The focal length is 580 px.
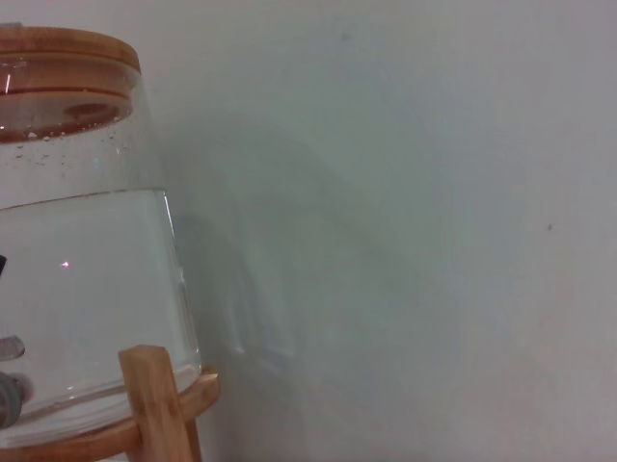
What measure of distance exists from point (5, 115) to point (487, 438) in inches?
14.33

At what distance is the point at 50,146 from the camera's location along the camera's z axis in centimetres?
33.8

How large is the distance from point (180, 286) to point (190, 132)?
150 mm

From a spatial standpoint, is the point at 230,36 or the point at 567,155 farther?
the point at 230,36

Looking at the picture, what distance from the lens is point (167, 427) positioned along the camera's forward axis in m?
0.312

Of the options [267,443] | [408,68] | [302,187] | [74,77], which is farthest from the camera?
[267,443]

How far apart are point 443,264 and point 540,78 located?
0.131 m

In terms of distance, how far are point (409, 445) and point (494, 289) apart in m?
0.137

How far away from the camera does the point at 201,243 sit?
49.3 cm

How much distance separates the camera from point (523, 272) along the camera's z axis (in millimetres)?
375

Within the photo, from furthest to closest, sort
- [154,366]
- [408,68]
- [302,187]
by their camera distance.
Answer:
1. [302,187]
2. [408,68]
3. [154,366]

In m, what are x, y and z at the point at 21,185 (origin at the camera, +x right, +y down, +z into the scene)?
(-0.164, -0.027, 0.329)

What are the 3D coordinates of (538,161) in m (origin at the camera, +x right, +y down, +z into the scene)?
(0.137, -0.045, 0.360)

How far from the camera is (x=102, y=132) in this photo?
14.18 inches

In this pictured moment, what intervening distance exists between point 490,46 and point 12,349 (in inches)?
12.41

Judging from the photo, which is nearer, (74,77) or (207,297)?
(74,77)

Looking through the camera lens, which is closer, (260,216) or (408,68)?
(408,68)

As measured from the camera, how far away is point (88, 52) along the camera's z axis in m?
0.340

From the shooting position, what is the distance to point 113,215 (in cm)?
34.8

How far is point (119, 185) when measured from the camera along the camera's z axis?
35.6cm

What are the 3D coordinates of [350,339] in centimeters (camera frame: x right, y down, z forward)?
(2.7, 8.0, 44.1)

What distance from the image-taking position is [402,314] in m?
0.417

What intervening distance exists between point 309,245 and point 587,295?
0.192 meters
